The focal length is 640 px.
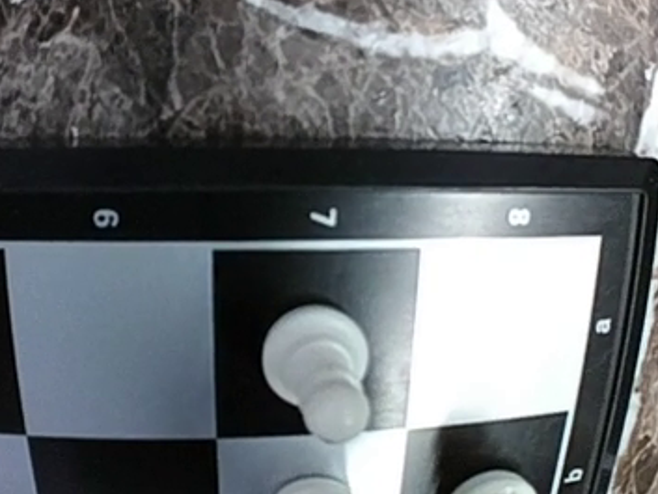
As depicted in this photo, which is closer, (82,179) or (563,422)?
(82,179)

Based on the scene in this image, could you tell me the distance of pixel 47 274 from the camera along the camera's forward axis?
0.09 m

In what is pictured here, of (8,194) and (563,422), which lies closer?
(8,194)

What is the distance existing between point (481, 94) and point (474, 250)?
3.0cm

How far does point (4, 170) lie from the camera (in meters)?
0.09

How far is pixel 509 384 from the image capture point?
0.11m

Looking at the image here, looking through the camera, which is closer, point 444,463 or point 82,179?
point 82,179

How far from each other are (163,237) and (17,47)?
0.04 meters

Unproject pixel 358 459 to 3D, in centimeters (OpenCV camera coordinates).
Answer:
(0.5, 3.6, 10.5)

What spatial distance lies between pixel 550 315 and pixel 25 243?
0.09 meters

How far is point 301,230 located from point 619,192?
0.179 ft

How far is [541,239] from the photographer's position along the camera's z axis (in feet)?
0.33

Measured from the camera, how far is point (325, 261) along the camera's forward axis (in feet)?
0.31

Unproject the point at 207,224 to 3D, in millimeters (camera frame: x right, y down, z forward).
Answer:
(-17, -3, 91)

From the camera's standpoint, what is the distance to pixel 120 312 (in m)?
0.09

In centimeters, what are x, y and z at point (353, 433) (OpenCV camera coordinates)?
(0.3, 2.3, 7.9)

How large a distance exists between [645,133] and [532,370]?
0.05 meters

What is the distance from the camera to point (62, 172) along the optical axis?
86mm

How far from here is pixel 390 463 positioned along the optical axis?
0.11m

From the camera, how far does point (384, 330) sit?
10.0cm

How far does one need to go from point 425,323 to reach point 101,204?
0.174ft
